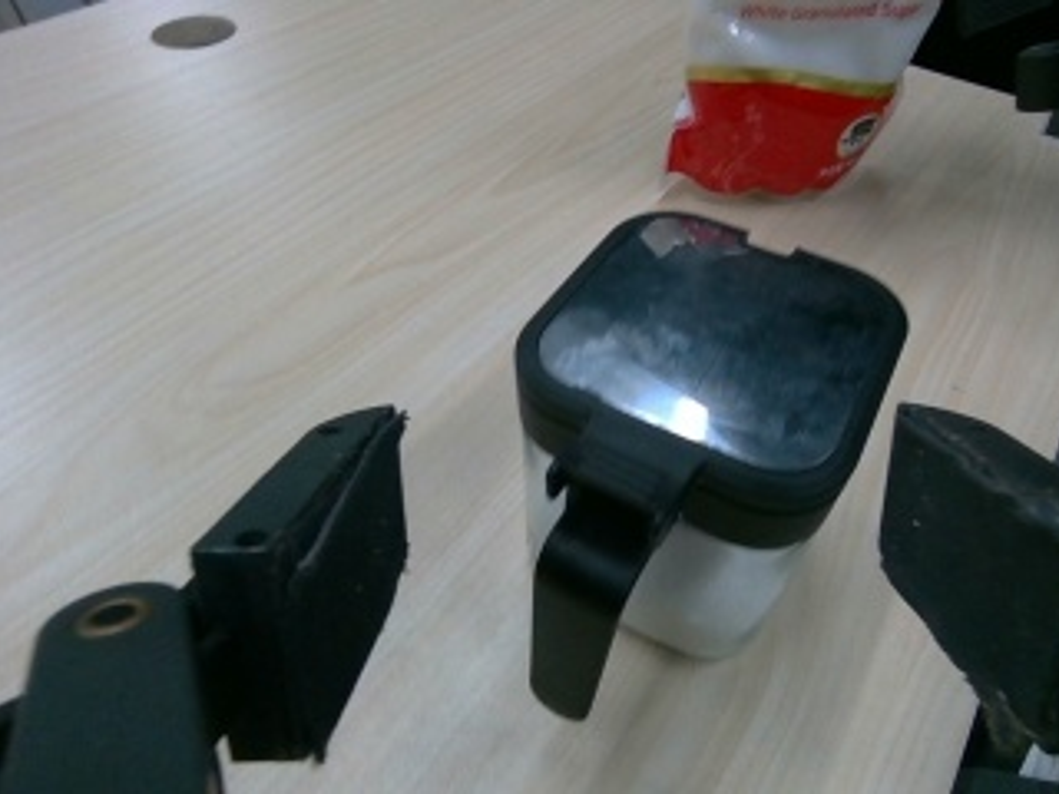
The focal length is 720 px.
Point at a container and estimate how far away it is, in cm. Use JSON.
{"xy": [709, 352], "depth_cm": 15.1}
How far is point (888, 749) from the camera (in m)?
0.187
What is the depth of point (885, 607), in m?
0.212
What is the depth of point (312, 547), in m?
0.073
